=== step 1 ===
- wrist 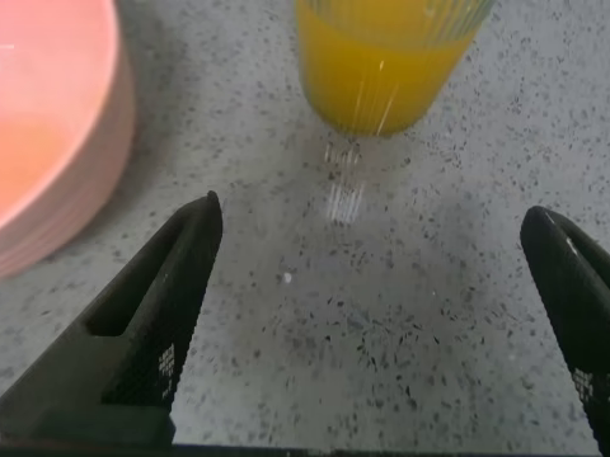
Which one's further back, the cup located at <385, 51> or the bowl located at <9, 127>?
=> bowl
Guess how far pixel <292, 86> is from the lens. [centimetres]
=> 21.3
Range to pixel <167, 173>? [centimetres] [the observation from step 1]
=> 19.6
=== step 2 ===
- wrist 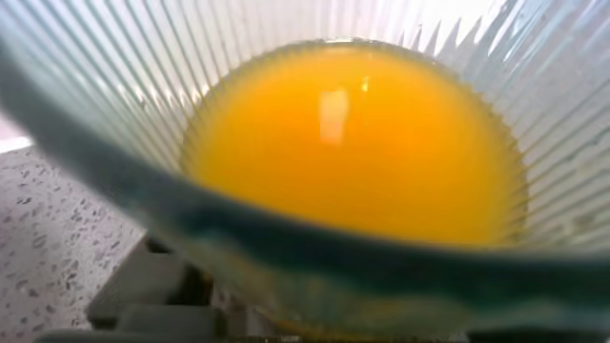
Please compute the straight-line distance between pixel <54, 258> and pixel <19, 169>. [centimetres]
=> 5.5
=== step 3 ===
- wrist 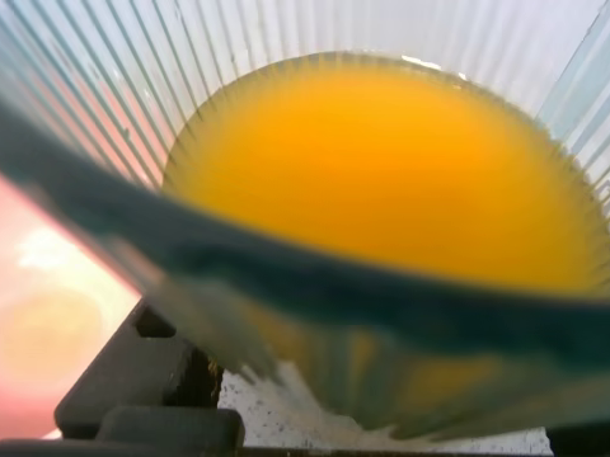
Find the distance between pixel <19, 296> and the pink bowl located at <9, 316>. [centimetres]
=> 1.1
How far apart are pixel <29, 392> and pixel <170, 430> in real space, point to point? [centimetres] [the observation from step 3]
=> 19.2
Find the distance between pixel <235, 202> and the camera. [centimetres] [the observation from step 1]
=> 19.2
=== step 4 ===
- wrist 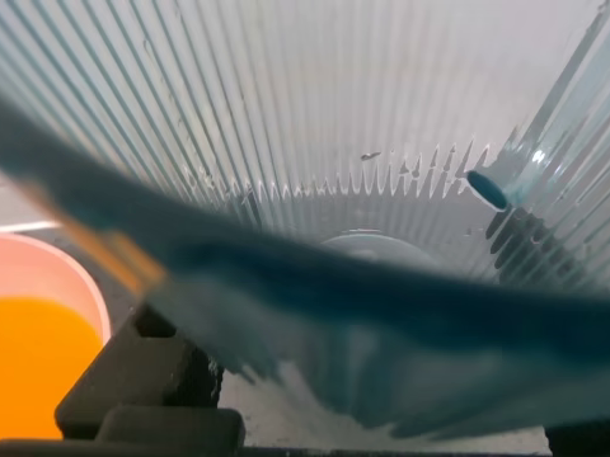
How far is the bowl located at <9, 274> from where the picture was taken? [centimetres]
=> 20.4
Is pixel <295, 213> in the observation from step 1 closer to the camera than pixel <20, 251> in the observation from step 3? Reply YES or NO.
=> YES
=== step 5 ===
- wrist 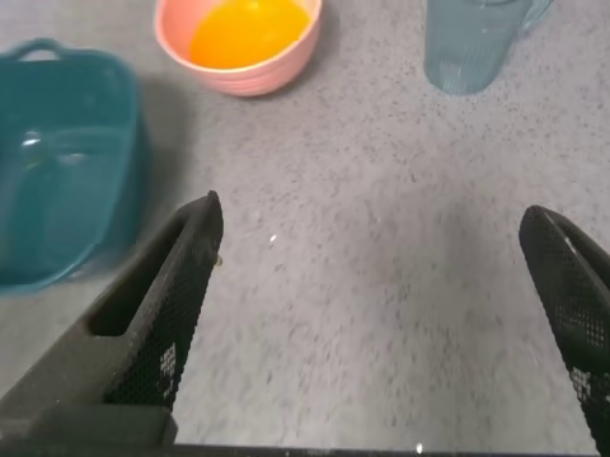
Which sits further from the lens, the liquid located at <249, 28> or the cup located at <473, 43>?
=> liquid
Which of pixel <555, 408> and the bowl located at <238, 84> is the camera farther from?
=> bowl located at <238, 84>
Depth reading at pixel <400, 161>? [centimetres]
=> 36.8
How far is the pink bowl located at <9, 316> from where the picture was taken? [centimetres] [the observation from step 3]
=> 22.5
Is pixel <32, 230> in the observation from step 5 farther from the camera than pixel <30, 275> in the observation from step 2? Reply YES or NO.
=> YES
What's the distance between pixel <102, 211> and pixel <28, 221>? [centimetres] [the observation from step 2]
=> 3.0
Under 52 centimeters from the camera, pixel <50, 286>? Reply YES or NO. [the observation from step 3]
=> YES
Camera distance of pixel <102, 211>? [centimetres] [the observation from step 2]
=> 13.0
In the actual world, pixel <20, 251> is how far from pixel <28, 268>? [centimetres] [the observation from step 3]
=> 1.1
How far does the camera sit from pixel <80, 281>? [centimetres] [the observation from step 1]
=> 18.0
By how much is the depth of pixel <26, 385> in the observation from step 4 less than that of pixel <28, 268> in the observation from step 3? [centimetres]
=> 3.6
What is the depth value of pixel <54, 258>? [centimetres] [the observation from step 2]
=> 11.8
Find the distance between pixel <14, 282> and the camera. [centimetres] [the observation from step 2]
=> 11.4
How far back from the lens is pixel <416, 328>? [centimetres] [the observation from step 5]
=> 31.4
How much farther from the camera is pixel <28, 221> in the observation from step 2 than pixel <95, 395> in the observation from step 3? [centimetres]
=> 5.8
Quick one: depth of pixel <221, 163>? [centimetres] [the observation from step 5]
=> 39.8
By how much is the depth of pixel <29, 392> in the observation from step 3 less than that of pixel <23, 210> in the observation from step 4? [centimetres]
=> 6.4
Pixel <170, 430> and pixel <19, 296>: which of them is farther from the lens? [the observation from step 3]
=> pixel <19, 296>
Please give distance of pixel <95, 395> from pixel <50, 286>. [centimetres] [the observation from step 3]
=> 19.8
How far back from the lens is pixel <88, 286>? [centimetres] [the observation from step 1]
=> 17.9
